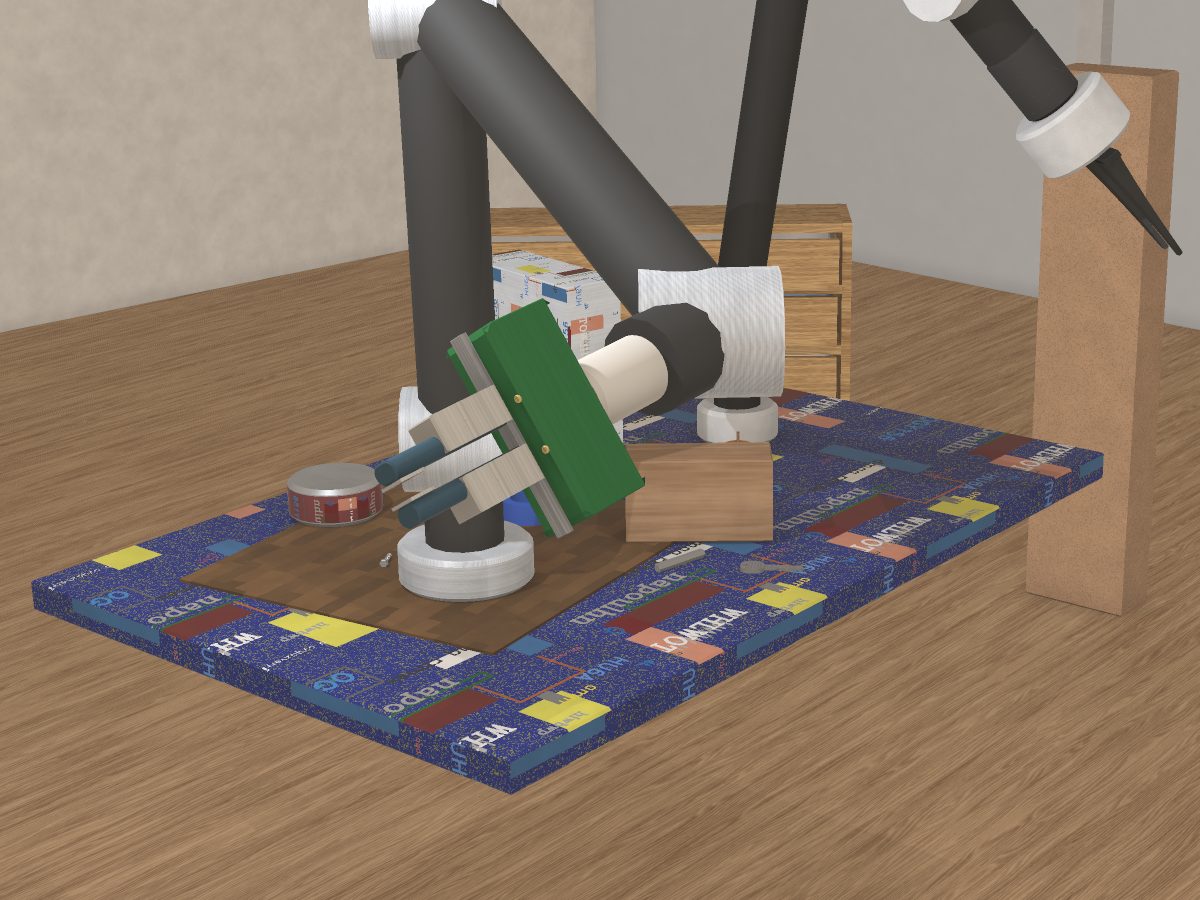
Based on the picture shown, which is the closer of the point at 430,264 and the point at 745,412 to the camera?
the point at 430,264

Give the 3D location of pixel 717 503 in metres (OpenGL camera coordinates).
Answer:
(0.101, -0.046, -1.807)

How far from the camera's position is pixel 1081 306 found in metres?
3.29

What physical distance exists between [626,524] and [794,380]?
6.315 ft

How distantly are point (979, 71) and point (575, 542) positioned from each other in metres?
3.83

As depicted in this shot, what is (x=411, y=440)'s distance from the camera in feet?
5.48

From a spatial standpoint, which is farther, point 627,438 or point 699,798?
point 699,798

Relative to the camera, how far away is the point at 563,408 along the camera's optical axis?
125.6 cm

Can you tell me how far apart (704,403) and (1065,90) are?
561mm

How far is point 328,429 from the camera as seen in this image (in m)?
4.45

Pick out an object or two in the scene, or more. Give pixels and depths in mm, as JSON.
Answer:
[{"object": "key", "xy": [763, 567], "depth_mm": 1755}, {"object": "can", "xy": [334, 495], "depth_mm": 1863}]

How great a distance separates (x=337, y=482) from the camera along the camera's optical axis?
188.5cm

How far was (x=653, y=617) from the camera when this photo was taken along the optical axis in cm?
166.7

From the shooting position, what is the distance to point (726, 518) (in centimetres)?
181.1

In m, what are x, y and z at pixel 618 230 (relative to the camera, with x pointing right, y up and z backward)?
(0.012, 0.146, -1.402)

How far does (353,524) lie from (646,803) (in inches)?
41.40

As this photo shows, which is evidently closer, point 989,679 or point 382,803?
point 382,803

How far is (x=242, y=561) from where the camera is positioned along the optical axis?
1.80 metres
